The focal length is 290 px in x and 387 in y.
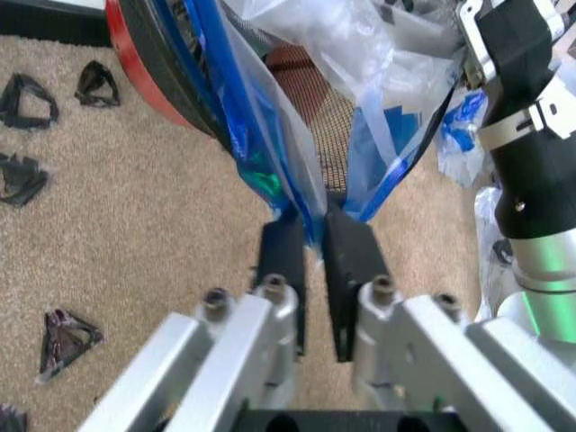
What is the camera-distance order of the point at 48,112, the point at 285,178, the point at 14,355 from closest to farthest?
the point at 285,178
the point at 14,355
the point at 48,112

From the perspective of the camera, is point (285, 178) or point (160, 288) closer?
point (285, 178)

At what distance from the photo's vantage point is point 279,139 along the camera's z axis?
0.12 m

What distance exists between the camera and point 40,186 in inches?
14.80

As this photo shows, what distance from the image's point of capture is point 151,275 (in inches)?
15.79

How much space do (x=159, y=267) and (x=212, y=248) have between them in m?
0.08

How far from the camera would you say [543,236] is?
19.1cm

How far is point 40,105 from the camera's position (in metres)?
0.40

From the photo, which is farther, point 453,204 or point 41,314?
point 453,204

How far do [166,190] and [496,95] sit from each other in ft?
1.36

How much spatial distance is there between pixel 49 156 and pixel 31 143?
23 mm

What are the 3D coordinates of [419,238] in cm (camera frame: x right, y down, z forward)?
(30.0, 3.8, 66.8)

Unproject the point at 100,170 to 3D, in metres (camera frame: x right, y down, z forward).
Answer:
(-0.269, -0.050, 0.415)

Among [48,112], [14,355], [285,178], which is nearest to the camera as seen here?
[285,178]

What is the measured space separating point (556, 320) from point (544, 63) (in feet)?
0.42

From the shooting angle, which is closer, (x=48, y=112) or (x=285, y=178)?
(x=285, y=178)

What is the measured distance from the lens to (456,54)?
0.616 feet

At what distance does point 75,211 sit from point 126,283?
3.92 inches

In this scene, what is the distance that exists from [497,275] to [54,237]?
2.829 ft

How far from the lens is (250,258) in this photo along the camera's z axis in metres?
0.47

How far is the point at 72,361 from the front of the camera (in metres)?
0.34

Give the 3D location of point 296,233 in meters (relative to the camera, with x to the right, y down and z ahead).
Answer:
(0.003, 0.005, 0.116)

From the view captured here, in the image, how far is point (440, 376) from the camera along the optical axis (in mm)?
65
